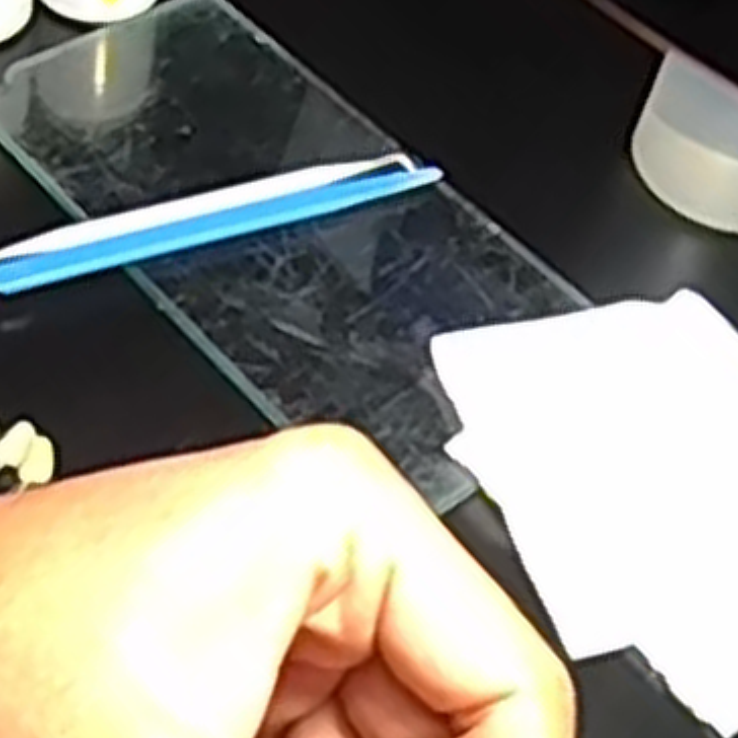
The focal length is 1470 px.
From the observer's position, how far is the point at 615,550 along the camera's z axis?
381 mm

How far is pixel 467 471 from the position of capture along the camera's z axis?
1.260ft

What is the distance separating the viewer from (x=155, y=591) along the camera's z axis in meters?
0.219

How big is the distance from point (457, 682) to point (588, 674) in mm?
139

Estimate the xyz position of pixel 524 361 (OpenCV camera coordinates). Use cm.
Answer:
(4.1, -0.2, 40.5)

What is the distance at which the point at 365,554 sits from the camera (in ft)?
0.749

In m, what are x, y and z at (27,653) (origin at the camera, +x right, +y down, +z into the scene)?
(-0.048, 0.040, 0.208)

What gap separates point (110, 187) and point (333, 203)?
0.066 m

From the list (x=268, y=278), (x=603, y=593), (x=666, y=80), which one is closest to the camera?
(x=603, y=593)

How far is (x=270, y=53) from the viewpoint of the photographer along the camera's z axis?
18.93 inches

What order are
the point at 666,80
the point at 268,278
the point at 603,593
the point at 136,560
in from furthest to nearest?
the point at 666,80
the point at 268,278
the point at 603,593
the point at 136,560

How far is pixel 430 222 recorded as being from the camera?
17.36 inches

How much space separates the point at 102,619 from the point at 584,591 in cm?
18.4

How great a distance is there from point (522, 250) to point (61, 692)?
26.9 centimetres

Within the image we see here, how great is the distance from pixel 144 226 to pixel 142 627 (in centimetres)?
21.5

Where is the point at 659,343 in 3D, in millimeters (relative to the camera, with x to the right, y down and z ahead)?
(79, -8, 415)

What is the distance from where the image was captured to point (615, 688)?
359 millimetres

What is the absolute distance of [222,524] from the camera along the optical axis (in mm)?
227

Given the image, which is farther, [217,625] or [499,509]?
[499,509]

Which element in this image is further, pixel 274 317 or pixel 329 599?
pixel 274 317

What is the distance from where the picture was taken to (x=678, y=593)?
378mm

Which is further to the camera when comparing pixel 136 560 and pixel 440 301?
pixel 440 301
